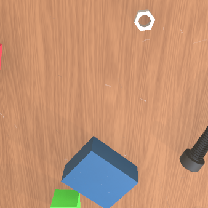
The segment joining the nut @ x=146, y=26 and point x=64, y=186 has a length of 21.2 centimetres.
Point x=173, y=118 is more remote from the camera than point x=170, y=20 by 4.6 centimetres.
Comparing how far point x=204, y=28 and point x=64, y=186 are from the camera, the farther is point x=64, y=186.
